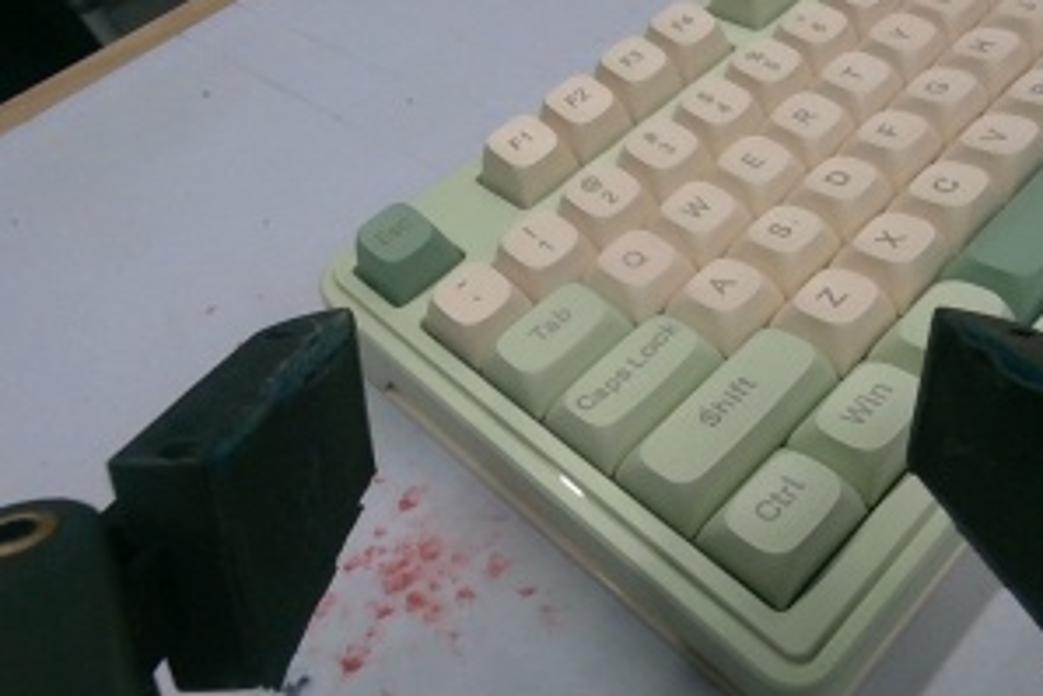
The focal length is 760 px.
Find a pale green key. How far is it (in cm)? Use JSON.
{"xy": [719, 435], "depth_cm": 12.8}
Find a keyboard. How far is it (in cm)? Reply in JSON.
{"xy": [834, 159], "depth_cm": 16.3}
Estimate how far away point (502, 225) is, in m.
0.18
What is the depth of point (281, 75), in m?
0.31
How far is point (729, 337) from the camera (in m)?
0.14
